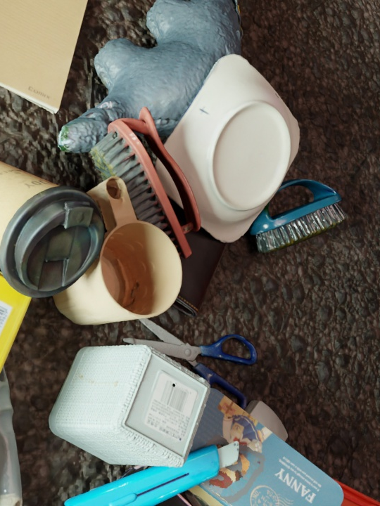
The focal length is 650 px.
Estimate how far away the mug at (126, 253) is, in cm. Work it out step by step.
Opposite edges: (117, 177), (117, 322)
Real span: about 13.3 cm
Apparent span = 322 - 177 = 145 px
Distance = focal length * real span / apparent span = 650 * 13.3 / 145 = 59.6 cm
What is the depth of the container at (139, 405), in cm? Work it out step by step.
Opposite edges: (64, 380), (194, 438)
Real span: about 12.5 cm
Apparent span = sqrt((194 - 64)^2 + (438 - 380)^2) = 142 px
Distance = focal length * real span / apparent span = 650 * 12.5 / 142 = 57.2 cm
